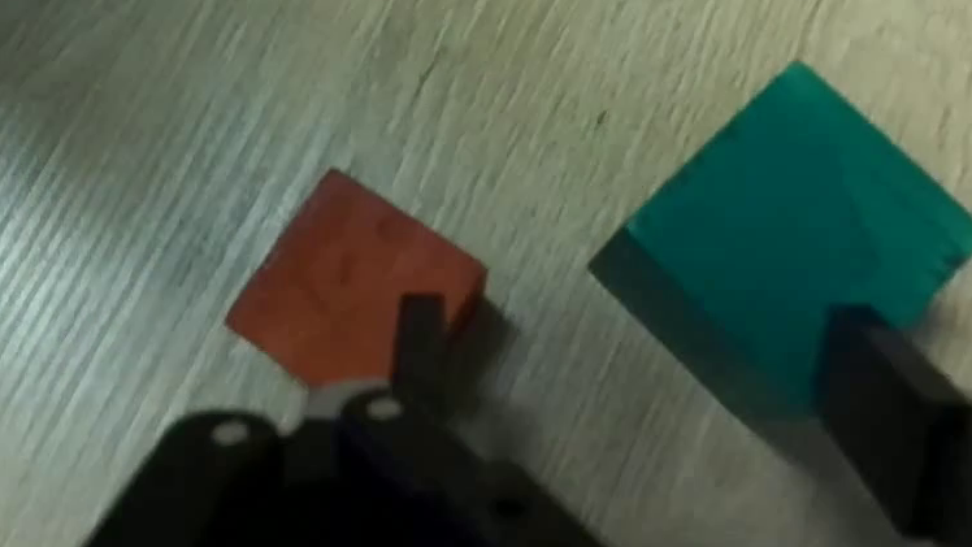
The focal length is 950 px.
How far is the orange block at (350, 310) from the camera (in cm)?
18.5
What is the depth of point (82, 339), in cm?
22.6
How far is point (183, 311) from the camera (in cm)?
22.7
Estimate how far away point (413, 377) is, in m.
0.137
